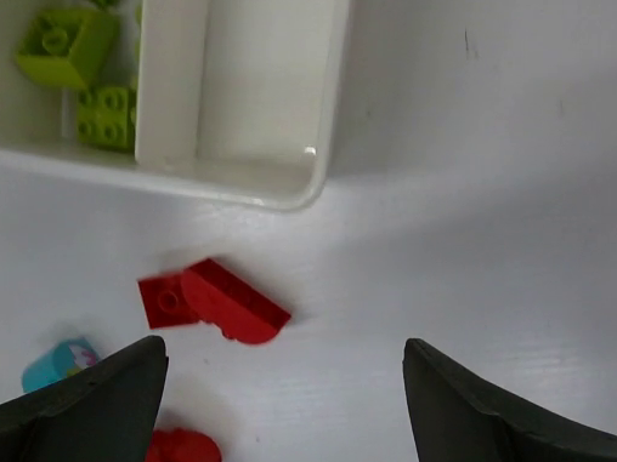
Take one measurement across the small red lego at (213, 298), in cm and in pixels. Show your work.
Physical size ≈ 8.7 cm
Opposite edges: (140, 286), (285, 310)
Apparent size = sqrt((285 - 140)^2 + (310 - 286)^2) = 147 px
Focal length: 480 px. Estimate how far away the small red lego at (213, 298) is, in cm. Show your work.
Distance from the camera = focal length * physical size / apparent size = 480 * 8.7 / 147 = 28.4 cm
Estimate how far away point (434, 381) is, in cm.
11.5
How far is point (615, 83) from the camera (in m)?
0.22
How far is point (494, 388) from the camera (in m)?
0.10
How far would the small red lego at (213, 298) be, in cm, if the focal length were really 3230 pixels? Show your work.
Distance from the camera = focal length * physical size / apparent size = 3230 * 8.7 / 147 = 191.2 cm
